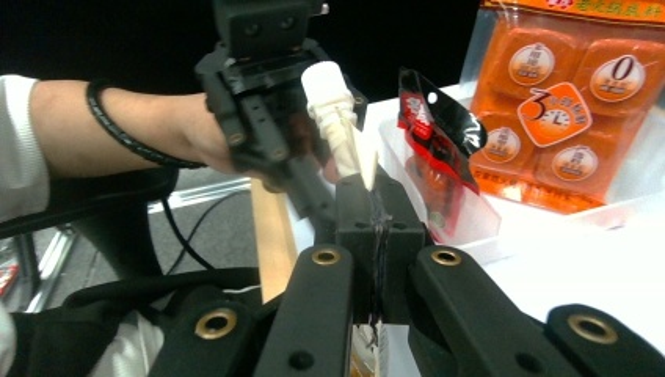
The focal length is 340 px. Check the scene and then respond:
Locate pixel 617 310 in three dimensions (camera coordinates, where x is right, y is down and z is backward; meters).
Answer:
(0.229, 0.098, -0.271)

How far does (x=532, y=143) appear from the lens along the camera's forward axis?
1.098ft

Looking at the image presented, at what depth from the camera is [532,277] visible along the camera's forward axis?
0.300m

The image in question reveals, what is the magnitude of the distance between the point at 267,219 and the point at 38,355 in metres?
0.229

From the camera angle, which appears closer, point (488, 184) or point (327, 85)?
point (327, 85)

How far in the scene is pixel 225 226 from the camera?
131.0cm

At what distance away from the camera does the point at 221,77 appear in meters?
0.182

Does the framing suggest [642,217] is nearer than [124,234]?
Yes

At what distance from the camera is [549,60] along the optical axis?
0.996 ft

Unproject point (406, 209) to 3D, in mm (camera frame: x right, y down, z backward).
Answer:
(19, 6, -87)

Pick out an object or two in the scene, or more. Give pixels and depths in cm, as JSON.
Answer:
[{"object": "orange pack", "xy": [568, 101], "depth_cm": 30.9}]

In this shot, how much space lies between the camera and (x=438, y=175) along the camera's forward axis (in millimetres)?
281

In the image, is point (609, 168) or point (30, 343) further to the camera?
point (609, 168)

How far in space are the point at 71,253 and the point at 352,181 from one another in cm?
156.6

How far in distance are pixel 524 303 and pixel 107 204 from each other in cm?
44.6

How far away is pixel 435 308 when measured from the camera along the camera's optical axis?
0.065 meters

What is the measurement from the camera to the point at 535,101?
12.63 inches

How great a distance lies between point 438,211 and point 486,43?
0.173 meters
